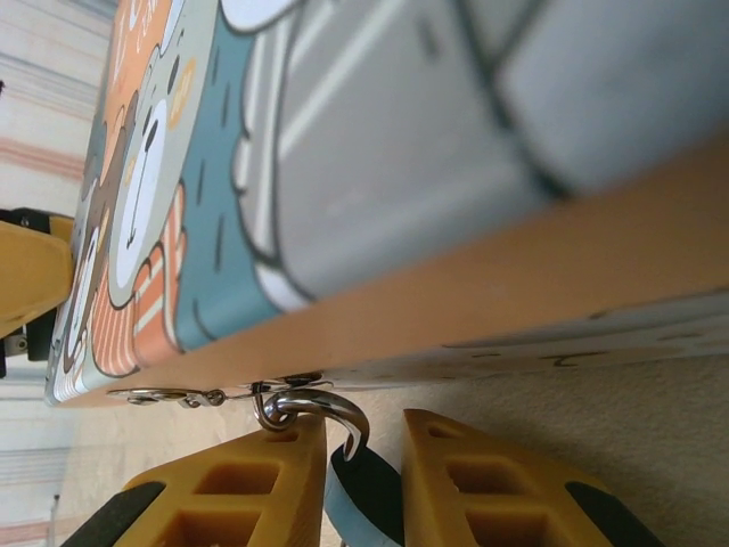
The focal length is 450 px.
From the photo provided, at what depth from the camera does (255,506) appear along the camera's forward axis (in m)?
0.060

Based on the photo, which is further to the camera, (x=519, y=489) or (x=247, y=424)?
(x=247, y=424)

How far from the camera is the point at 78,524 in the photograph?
46.8 cm

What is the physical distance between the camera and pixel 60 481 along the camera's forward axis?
2.159ft

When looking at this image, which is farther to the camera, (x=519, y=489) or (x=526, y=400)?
(x=526, y=400)

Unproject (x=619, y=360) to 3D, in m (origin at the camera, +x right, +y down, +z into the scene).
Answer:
(0.041, 0.014, 0.071)

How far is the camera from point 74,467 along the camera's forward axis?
0.556 meters

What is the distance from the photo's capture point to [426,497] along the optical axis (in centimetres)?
6.2

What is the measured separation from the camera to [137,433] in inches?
12.87

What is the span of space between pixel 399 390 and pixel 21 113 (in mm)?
703

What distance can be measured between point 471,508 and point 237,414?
6.08 inches

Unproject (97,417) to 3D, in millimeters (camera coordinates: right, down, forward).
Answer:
(-281, 156, 472)

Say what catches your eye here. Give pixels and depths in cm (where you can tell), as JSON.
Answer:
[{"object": "small metal fitting", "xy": [171, 396]}, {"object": "padlock", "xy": [365, 496], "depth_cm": 9.1}]

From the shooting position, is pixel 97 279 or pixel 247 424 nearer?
pixel 97 279

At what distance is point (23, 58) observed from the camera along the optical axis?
58.2cm

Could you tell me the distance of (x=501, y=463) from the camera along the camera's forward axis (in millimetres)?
72

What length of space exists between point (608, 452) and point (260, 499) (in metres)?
0.057
